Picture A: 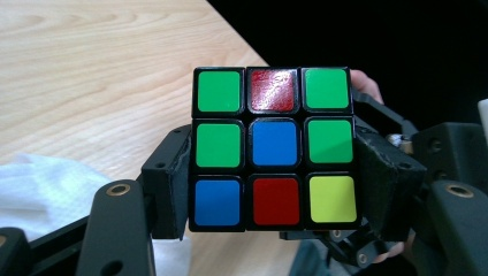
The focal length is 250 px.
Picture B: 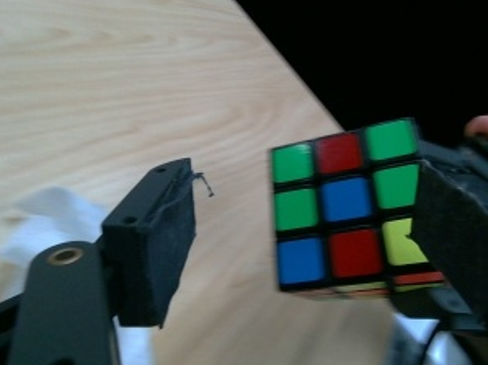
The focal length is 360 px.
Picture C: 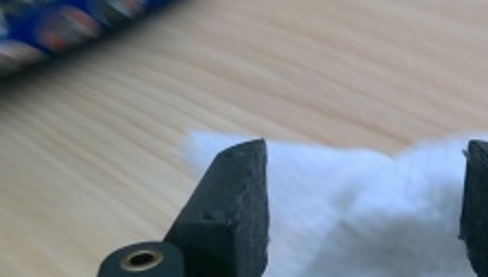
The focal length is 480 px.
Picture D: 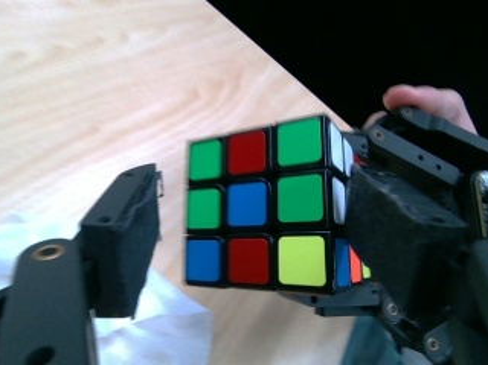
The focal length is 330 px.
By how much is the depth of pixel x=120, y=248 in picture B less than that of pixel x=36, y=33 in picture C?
4.8 inches
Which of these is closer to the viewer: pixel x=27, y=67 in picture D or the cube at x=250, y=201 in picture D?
the cube at x=250, y=201 in picture D
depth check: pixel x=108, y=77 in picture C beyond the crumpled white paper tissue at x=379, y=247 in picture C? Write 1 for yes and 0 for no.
1
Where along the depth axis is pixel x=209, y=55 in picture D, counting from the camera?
16.5 inches
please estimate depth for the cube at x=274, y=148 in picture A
3.5 inches
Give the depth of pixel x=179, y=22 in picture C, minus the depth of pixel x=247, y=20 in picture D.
-17.7 inches
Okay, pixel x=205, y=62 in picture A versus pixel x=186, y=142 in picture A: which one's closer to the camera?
pixel x=186, y=142 in picture A
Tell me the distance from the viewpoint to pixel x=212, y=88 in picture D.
14.8 inches
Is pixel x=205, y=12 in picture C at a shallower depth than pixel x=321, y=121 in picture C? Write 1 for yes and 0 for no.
0
